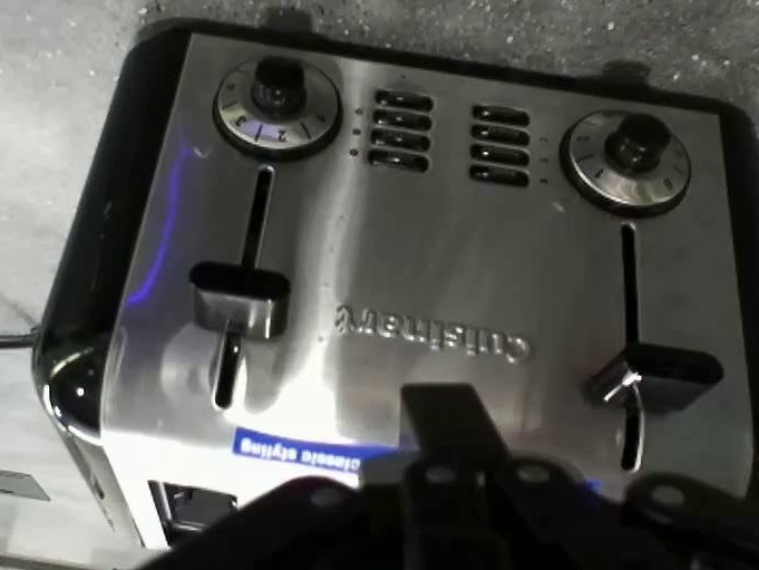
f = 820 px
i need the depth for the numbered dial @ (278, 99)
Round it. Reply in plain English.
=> That's 31 cm.
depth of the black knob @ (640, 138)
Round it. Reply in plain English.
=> Around 31 cm.
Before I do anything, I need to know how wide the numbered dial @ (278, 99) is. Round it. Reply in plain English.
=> About 5 cm, judging by the image.
